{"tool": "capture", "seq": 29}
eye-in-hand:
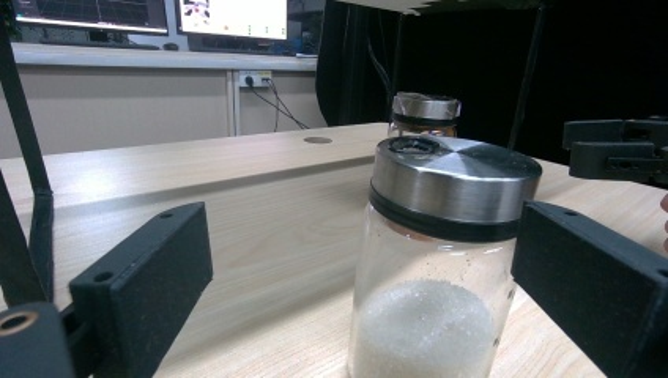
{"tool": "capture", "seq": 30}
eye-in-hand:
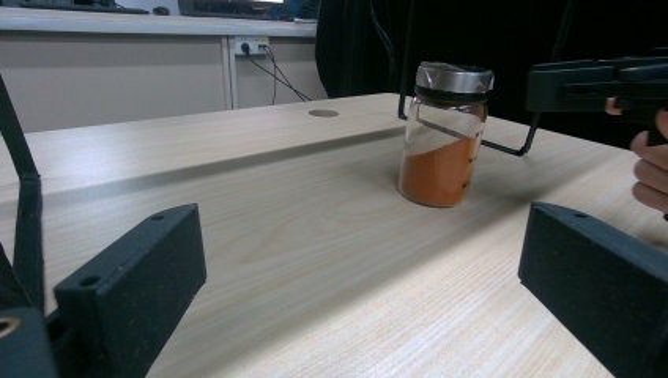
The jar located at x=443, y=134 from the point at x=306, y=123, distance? 1.0 ft
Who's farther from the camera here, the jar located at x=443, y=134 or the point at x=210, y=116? The point at x=210, y=116
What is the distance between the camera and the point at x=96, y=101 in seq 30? 4.6 ft
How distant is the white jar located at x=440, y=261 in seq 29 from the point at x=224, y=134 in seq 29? 6.1 ft
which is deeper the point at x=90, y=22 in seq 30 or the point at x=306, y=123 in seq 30 The point at x=90, y=22 in seq 30
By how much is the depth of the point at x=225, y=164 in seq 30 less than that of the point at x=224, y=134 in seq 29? 4.9 ft
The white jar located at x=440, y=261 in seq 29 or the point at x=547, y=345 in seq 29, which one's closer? The white jar located at x=440, y=261 in seq 29
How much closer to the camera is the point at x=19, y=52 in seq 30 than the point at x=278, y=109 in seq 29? 2.5 ft
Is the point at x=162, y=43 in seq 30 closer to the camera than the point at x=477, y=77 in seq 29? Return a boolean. False
